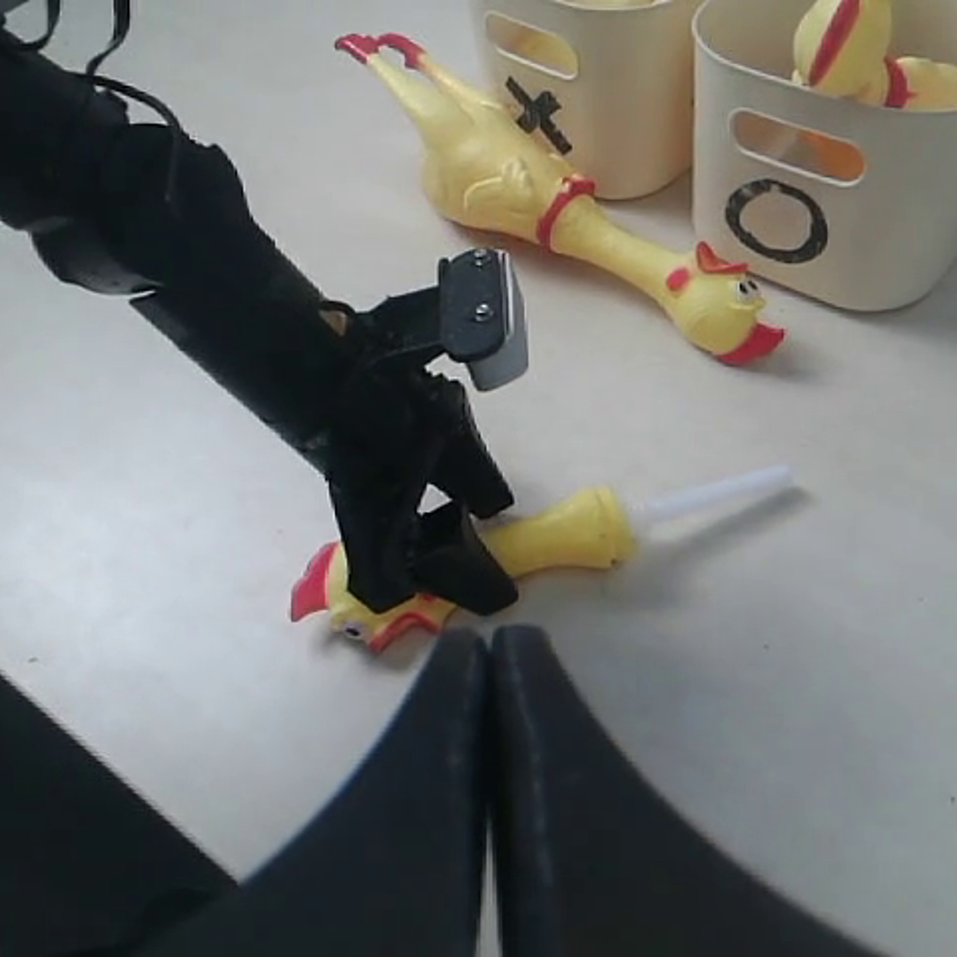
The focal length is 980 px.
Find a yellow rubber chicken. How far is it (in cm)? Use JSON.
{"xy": [489, 178], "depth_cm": 61.1}
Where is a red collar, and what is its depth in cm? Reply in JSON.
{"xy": [575, 184], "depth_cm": 60.9}
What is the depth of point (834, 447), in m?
0.531
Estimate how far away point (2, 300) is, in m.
0.679
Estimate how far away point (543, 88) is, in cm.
64.1
